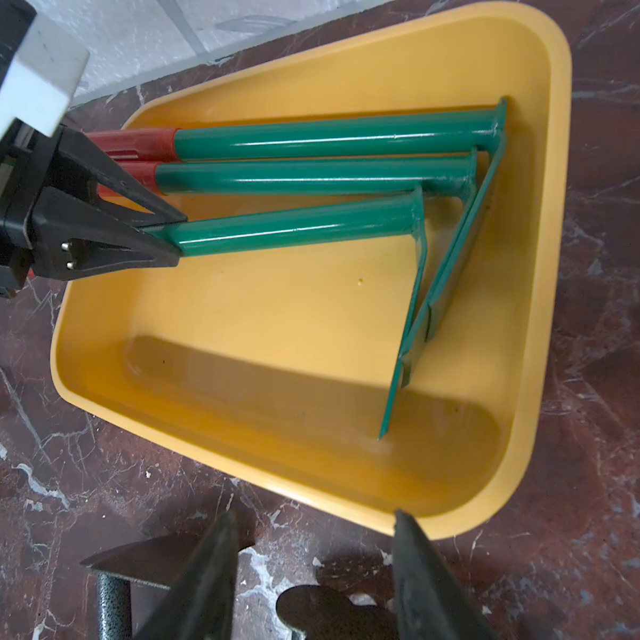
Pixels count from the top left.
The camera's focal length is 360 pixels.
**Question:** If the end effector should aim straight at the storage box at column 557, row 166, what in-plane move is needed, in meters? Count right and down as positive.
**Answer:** (+0.100, -0.075)

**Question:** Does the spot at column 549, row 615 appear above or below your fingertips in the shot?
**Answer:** below

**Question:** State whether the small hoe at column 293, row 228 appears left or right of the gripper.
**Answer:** left

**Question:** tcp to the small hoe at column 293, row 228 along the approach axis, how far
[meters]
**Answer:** 0.165

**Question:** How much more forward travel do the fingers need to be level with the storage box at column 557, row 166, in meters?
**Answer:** 0.098

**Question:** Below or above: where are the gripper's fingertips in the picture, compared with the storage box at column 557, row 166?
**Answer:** below

